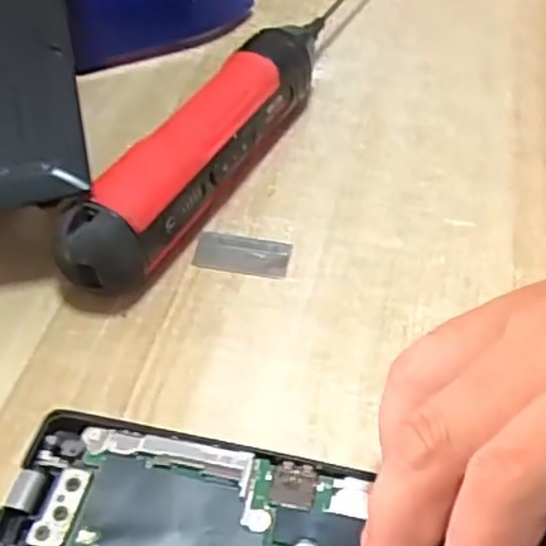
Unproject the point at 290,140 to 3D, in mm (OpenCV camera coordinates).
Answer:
(8, -64, 362)

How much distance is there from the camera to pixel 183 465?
0.23 meters

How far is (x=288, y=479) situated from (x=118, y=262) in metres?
0.10

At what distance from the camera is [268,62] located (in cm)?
34.0

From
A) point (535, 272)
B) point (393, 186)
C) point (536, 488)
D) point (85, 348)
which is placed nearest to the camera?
point (536, 488)

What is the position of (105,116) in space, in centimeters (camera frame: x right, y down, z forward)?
(-8.2, -7.7, 37.2)

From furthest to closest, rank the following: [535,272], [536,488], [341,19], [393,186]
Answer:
[341,19] > [393,186] > [535,272] > [536,488]

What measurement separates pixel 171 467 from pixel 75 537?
33 millimetres

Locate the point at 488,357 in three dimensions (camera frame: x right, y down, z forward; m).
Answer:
(0.055, 0.021, 0.188)

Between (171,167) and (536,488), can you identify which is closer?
(536,488)

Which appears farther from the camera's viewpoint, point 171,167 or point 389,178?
point 389,178

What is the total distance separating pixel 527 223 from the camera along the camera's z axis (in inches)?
12.78

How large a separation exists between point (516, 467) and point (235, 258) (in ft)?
0.56

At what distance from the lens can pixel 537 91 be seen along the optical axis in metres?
0.39

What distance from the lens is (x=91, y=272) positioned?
27.1 centimetres

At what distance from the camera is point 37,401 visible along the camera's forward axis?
0.852 ft

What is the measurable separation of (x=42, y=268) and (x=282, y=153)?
12.3 cm

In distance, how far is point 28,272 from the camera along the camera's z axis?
0.30 meters

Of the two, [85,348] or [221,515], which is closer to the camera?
[221,515]

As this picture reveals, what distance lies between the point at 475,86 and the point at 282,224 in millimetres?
146

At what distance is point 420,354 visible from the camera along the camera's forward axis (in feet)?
0.66

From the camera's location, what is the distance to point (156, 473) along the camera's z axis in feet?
0.75

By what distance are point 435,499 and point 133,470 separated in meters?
0.10
